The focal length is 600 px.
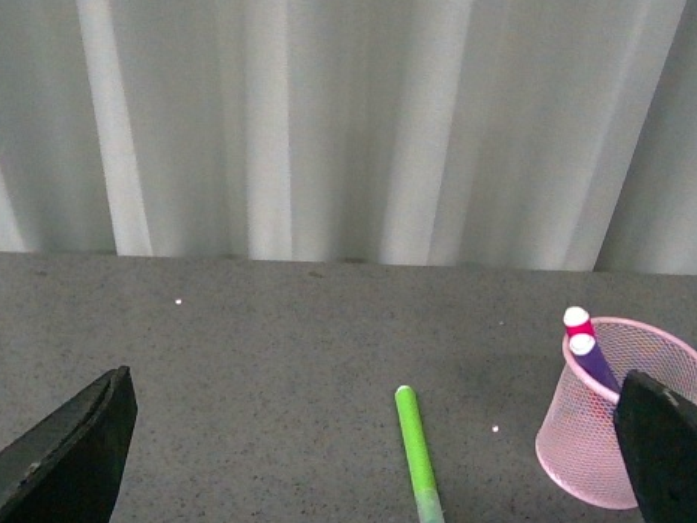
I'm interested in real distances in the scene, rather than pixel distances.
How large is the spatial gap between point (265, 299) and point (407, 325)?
0.141 metres

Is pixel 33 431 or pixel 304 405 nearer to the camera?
pixel 33 431

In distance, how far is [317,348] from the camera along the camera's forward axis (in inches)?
20.71

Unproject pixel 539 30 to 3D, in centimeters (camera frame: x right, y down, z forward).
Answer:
(17.9, -21.8, 57.2)

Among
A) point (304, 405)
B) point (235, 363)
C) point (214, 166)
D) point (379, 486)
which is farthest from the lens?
point (214, 166)

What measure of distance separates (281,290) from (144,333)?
0.144 m

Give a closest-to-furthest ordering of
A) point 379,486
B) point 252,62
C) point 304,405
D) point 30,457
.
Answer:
point 30,457
point 379,486
point 304,405
point 252,62

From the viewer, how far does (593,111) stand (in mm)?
586

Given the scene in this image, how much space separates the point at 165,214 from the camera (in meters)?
0.616

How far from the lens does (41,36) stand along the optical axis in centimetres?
55.0

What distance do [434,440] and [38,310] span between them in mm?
378

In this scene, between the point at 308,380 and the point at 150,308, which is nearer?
the point at 308,380

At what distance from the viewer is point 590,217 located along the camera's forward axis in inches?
25.35

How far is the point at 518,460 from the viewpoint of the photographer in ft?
1.427

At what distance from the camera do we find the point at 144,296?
0.574 m

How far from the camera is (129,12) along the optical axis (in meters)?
0.497

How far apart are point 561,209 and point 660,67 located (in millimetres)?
161

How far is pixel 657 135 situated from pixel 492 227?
0.190 metres

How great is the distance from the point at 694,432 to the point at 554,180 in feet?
1.936

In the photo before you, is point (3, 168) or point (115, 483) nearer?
point (115, 483)

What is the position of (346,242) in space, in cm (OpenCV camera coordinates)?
(-0.3, -2.1, 67.4)

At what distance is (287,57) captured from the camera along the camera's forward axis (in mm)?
522

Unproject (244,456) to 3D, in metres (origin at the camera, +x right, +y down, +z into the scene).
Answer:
(-0.074, 0.138, 0.418)
